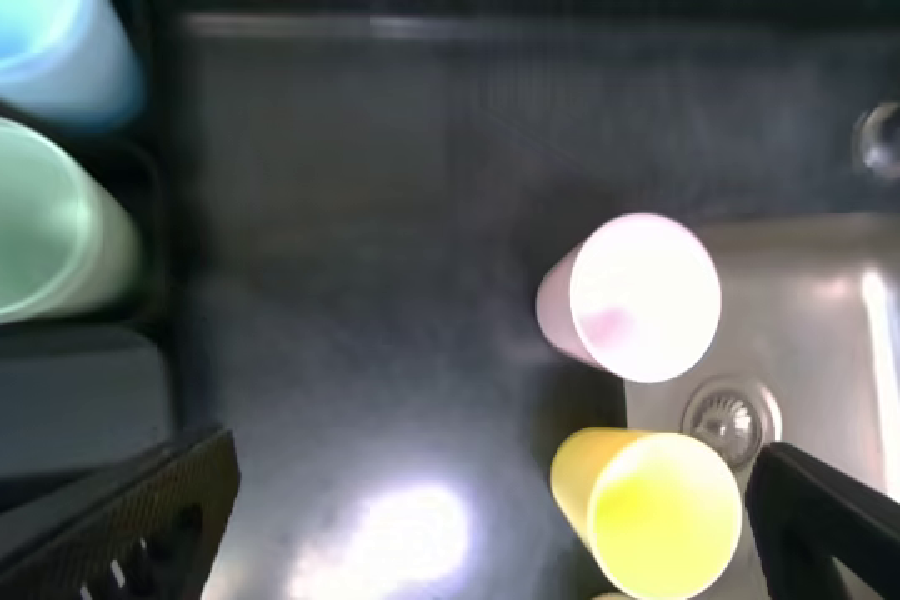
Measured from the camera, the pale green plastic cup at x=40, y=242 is 219 mm away.
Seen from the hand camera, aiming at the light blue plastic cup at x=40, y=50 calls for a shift up.
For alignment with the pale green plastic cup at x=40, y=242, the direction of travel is left.
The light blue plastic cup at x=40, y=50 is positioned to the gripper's left.
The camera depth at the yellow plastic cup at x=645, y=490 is 284 mm.
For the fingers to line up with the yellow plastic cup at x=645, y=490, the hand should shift 86 mm right.
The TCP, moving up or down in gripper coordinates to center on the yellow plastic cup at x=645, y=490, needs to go 142 mm down.
